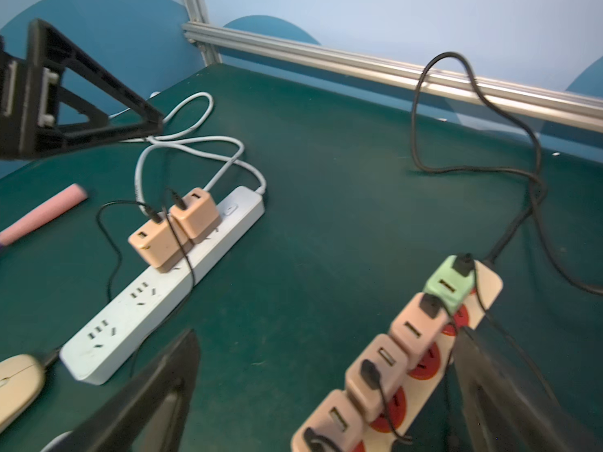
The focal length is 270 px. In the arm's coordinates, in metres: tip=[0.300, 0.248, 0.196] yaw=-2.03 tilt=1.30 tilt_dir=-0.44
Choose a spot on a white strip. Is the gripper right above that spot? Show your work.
White strip: pixel (127, 314)
Spot straight below the gripper: (338, 424)
Offset right in the image: about -0.204 m
Offset up in the image: about 0.088 m
Image right, in the arm's axes = (cos(yaw), sin(yaw)) = (cos(-2.03), sin(-2.03)) = (-0.443, -0.896)
Image up, in the arm's axes = (-sin(yaw), cos(yaw)) = (0.896, -0.443)
Move = offset right * image right + offset up * image up = -0.204 * (-0.443, -0.896) + 0.088 * (0.896, -0.443) = (0.169, 0.144) m
New position = tip + move = (0.300, 0.248) + (0.169, 0.144) = (0.469, 0.392) m
Distance to move = sqrt(0.169^2 + 0.144^2) = 0.222 m
Lined up (within 0.02 m)? 0.222 >= 0.02, so no
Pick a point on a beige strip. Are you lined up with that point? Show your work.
Beige strip: pixel (490, 286)
Spot straight below the gripper: (338, 424)
Offset right in the image: about 0.155 m
Offset up in the image: about 0.110 m
Image right, in the arm's axes = (cos(yaw), sin(yaw)) = (cos(-2.03), sin(-2.03)) = (-0.443, -0.896)
Image up, in the arm's axes = (-sin(yaw), cos(yaw)) = (0.896, -0.443)
Move = offset right * image right + offset up * image up = 0.155 * (-0.443, -0.896) + 0.110 * (0.896, -0.443) = (0.030, -0.188) m
New position = tip + move = (0.300, 0.248) + (0.030, -0.188) = (0.330, 0.060) m
Distance to move = sqrt(0.030^2 + (-0.188)^2) = 0.190 m
Lined up (within 0.02 m)? 0.190 >= 0.02, so no
